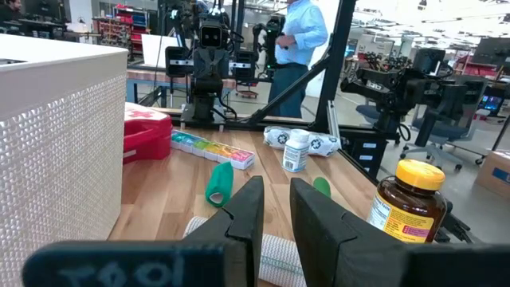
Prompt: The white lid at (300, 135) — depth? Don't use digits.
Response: twenty-two inches

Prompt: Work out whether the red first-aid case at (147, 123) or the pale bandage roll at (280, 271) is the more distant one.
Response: the red first-aid case

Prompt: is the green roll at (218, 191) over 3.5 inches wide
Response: no

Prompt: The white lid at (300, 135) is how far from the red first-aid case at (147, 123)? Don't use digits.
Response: twelve inches

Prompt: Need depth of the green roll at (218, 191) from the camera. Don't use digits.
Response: sixteen inches

